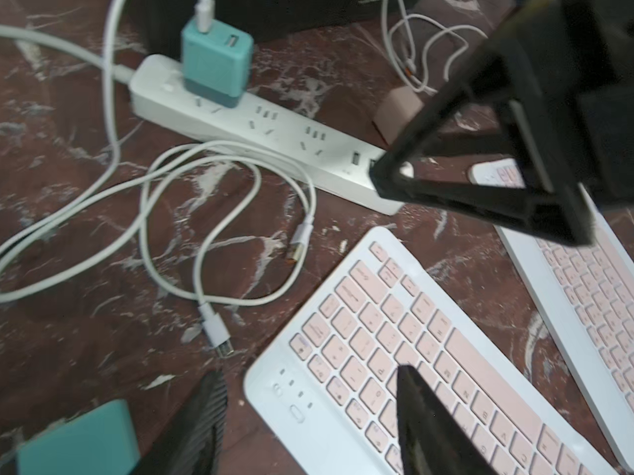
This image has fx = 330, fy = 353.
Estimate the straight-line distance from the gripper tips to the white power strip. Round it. about 7 in
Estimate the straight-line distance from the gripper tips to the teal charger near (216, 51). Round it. about 7 in
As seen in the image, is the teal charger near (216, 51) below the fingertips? no
